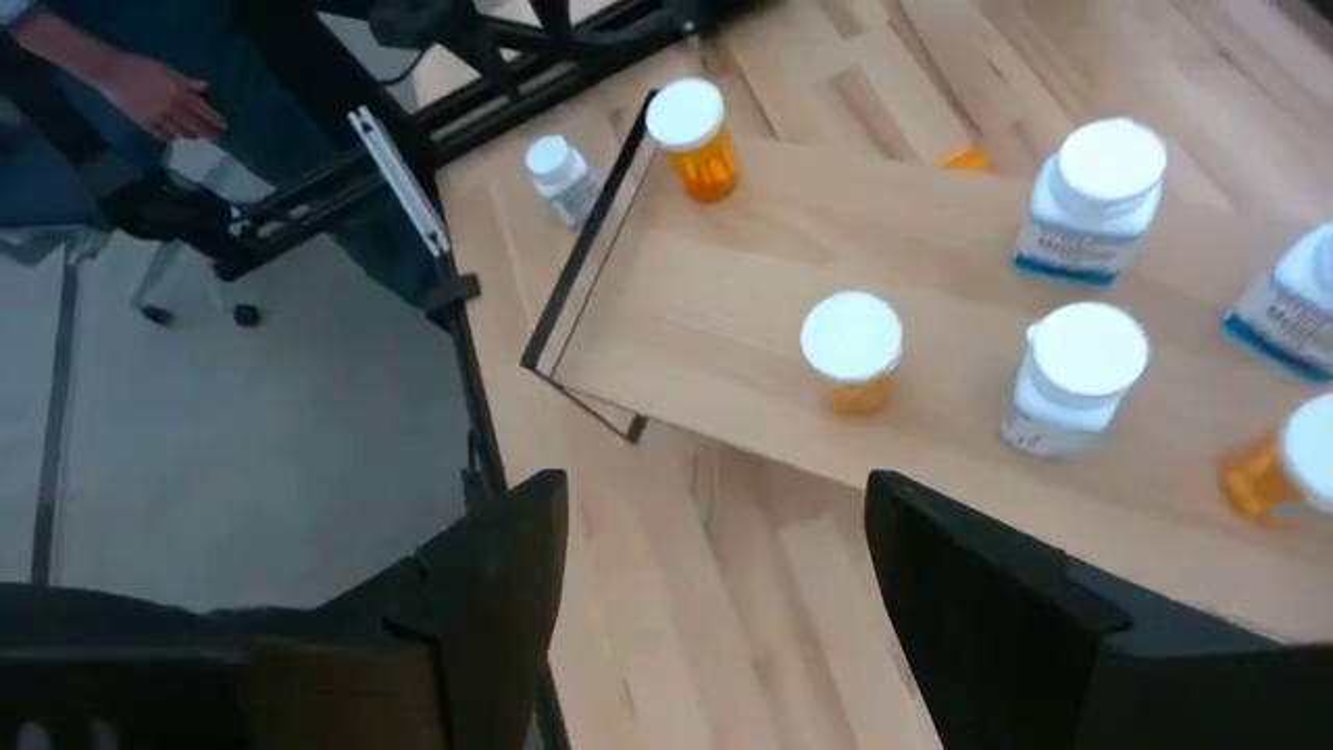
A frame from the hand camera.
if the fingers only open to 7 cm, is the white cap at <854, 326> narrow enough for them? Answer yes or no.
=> yes
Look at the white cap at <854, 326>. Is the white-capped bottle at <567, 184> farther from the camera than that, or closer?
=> farther
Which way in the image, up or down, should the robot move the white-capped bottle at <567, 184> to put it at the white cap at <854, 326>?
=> down
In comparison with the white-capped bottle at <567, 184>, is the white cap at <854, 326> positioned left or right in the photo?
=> right
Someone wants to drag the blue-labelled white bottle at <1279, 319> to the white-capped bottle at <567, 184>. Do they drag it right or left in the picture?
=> left
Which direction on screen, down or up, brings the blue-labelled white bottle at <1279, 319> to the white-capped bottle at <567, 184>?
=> up
